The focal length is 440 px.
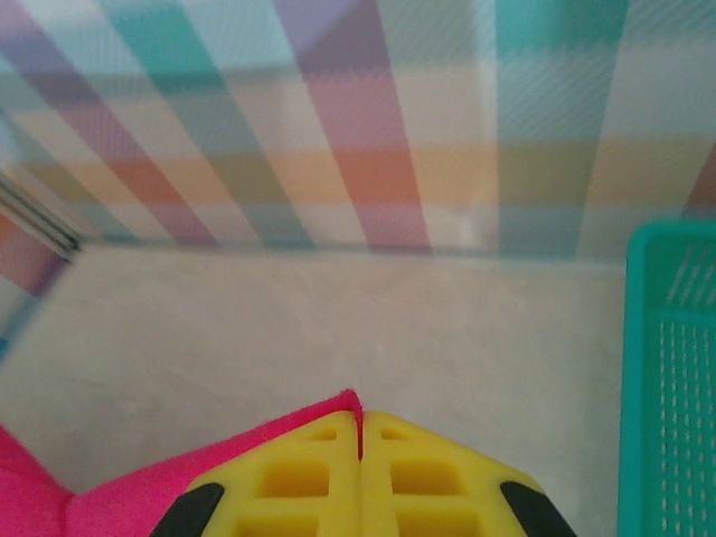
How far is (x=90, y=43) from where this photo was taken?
1.454 ft

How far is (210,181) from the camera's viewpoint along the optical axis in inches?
23.11

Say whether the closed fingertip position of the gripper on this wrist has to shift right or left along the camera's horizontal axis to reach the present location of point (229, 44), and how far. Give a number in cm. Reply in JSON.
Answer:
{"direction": "left", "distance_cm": 11.5}

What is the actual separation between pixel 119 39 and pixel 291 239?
32.2cm

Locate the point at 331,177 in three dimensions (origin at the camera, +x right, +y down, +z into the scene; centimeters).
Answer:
(-2.5, -11.0, 52.1)

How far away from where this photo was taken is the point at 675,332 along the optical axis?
433 mm

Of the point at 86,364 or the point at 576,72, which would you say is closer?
the point at 576,72

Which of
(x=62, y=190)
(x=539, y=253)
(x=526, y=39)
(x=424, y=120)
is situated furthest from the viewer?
(x=62, y=190)

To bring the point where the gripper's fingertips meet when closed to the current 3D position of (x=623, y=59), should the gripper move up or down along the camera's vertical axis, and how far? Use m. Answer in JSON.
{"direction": "up", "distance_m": 0.195}

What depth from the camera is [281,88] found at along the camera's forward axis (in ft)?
1.419

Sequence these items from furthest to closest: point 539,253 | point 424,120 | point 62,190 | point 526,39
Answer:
1. point 62,190
2. point 539,253
3. point 424,120
4. point 526,39

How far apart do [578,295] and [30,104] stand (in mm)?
702

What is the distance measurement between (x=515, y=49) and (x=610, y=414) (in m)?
0.339

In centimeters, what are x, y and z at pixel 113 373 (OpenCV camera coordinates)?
(-33.2, 14.3, 60.6)

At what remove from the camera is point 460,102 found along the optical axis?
0.396 m

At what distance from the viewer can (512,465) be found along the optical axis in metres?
0.412

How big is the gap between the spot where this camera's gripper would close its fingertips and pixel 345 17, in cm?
35.8

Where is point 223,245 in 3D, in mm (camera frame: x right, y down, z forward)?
(-207, -39, 700)

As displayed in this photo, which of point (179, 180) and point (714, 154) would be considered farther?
point (179, 180)

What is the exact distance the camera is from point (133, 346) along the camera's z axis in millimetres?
623

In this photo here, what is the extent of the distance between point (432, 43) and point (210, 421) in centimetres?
46.6

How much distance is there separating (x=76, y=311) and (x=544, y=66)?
72.4 centimetres

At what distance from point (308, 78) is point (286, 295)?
288mm

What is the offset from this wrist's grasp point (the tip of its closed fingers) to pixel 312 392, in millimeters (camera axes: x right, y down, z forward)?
(-48, 107, 417)

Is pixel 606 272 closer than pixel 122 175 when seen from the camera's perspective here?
Yes

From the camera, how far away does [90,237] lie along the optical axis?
820mm

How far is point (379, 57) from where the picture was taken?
1.242 feet
